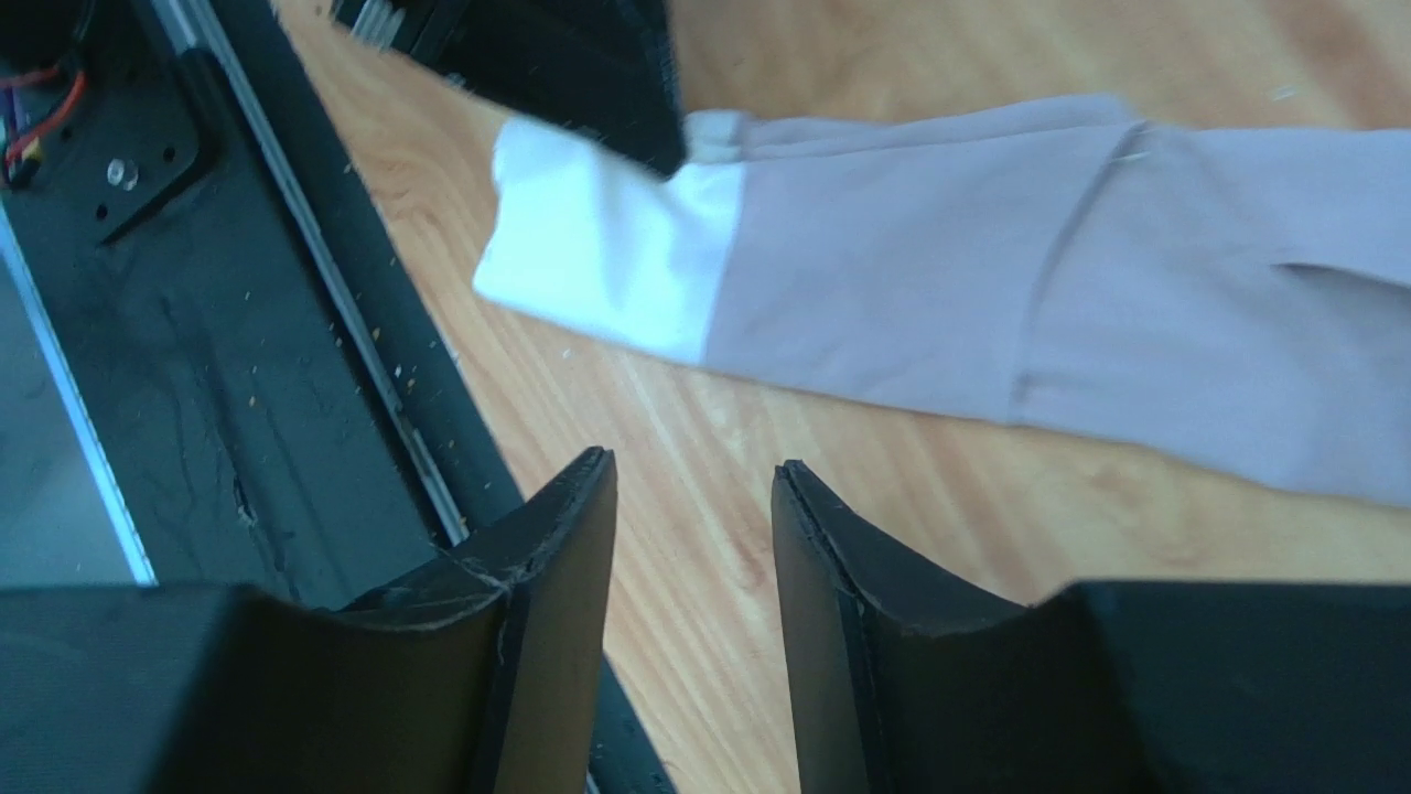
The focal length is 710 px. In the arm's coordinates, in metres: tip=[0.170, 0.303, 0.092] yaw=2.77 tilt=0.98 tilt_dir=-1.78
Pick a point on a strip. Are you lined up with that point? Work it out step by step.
Strip: pixel (993, 281)
Spot straight below the gripper: (756, 468)
Offset right in the picture ≈ 0.071 m
Offset up in the picture ≈ 0.054 m
Picture right, in the arm's axes = (cos(yaw), sin(yaw)) = (cos(2.77), sin(2.77)) = (-0.932, 0.363)
Picture up, in the arm's axes = (-sin(yaw), cos(yaw)) = (-0.363, -0.932)
Move = offset right · picture right + offset up · picture up = 0.071 · (-0.932, 0.363) + 0.054 · (-0.363, -0.932) = (-0.086, -0.025) m
Goal = tip + move = (0.170, 0.303) + (-0.086, -0.025) = (0.084, 0.278) m
Distance to move = √((-0.086)² + (-0.025)²) = 0.090 m
Lined up (within 0.02 m)? 0.090 ≥ 0.02, so no
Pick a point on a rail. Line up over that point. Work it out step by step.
Rail: pixel (342, 291)
Spot straight below the gripper: (756, 468)
Offset right in the picture ≈ -0.159 m
Offset up in the picture ≈ 0.068 m
Picture right, in the arm's axes = (cos(yaw), sin(yaw)) = (cos(2.77), sin(2.77)) = (-0.932, 0.363)
Picture up, in the arm's axes = (-sin(yaw), cos(yaw)) = (-0.363, -0.932)
Move = offset right · picture right + offset up · picture up = -0.159 · (-0.932, 0.363) + 0.068 · (-0.363, -0.932) = (0.124, -0.121) m
Goal = tip + move = (0.170, 0.303) + (0.124, -0.121) = (0.294, 0.182) m
Distance to move = √(0.124² + (-0.121)²) = 0.173 m
Already lined up (within 0.02 m)? 0.173 ≥ 0.02, so no
